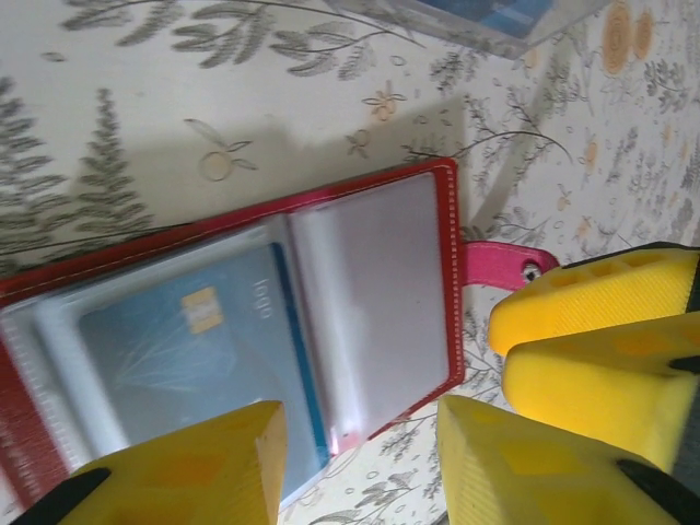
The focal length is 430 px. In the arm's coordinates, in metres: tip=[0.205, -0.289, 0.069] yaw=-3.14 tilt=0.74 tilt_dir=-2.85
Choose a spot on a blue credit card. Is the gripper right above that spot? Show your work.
Blue credit card: pixel (186, 349)
Spot straight below the gripper: (266, 355)
Gap right in the image: about -0.023 m
Gap up in the image: about 0.009 m
Image right, in the arm's axes = (cos(yaw), sin(yaw)) = (cos(-3.14), sin(-3.14)) = (-1.000, -0.002)
Image up, in the arm's axes = (-sin(yaw), cos(yaw)) = (0.002, -1.000)
Move = gap right * image right + gap up * image up = -0.023 * (-1.000, -0.002) + 0.009 * (0.002, -1.000) = (0.023, -0.009) m
Goal = tip + move = (0.205, -0.289) + (0.023, -0.009) = (0.228, -0.298) m
Distance to move = sqrt(0.023^2 + (-0.009)^2) = 0.025 m
Lined up (within 0.02 m)? 0.025 >= 0.02, so no
